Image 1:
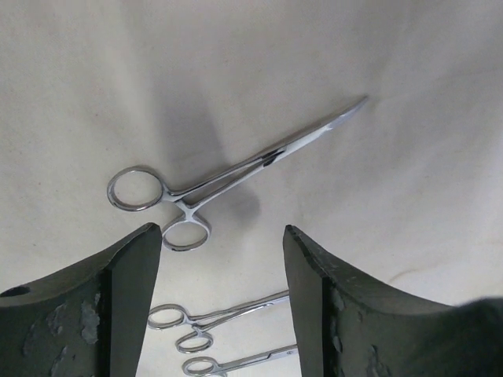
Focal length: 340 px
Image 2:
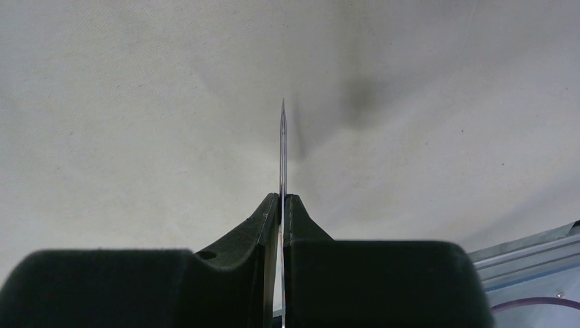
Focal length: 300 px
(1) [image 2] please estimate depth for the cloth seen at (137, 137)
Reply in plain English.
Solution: That's 5.7 in.
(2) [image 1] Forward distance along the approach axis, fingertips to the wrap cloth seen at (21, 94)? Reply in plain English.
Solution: Approx. 1.0 in.
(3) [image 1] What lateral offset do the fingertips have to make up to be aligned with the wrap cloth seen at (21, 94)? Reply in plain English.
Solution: Should be 2.9 in left.
